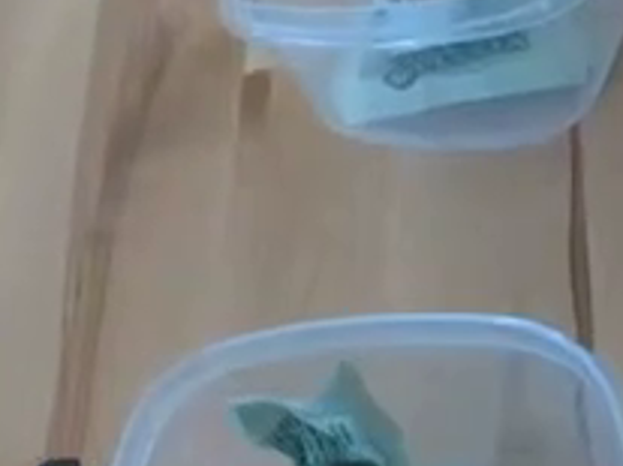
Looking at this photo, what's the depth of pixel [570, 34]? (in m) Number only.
0.225
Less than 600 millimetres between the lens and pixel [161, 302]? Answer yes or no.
Yes
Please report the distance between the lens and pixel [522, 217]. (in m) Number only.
0.231
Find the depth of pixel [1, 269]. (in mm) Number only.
282
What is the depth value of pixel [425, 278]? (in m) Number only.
0.231
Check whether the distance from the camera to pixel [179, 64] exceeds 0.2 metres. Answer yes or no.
Yes
